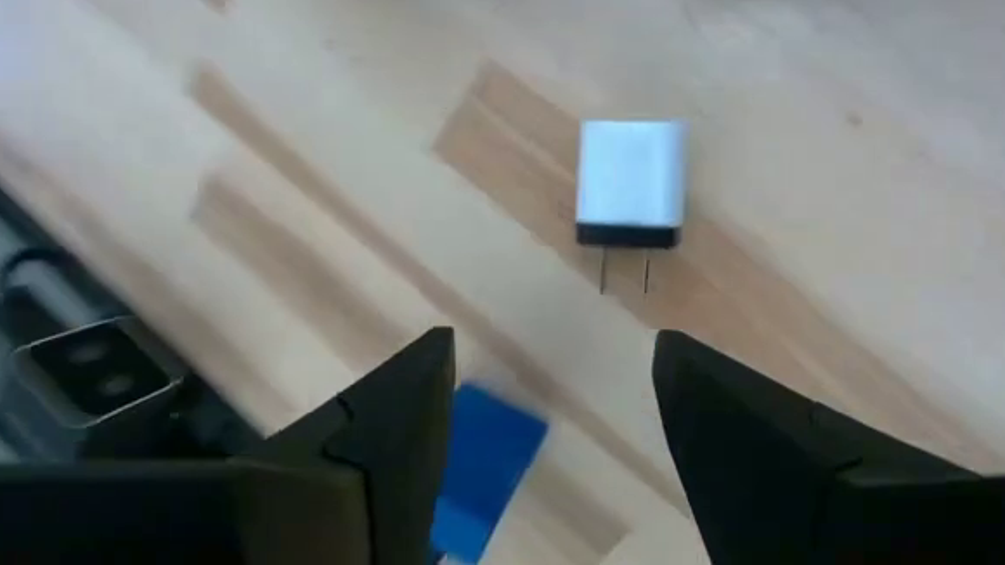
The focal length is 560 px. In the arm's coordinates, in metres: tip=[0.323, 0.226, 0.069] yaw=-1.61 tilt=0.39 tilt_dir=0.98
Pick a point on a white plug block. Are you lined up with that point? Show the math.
White plug block: pixel (631, 175)
Going straight down, the gripper lands at: (617, 276)
Gap right in the image ≈ 0.007 m
Gap up in the image ≈ 0.033 m
Image right, in the arm's axes = (cos(yaw), sin(yaw)) = (cos(-1.61), sin(-1.61)) = (-0.039, -0.999)
Image up, in the arm's axes = (-sin(yaw), cos(yaw)) = (0.999, -0.039)
Move = gap right × image right + gap up × image up = 0.007 × (-0.039, -0.999) + 0.033 × (0.999, -0.039) = (0.033, -0.008) m
Goal = tip + move = (0.323, 0.226) + (0.033, -0.008) = (0.356, 0.218) m
Distance to move = √(0.033² + (-0.008)²) = 0.034 m
Lined up (within 0.02 m)? 0.034 ≥ 0.02, so no
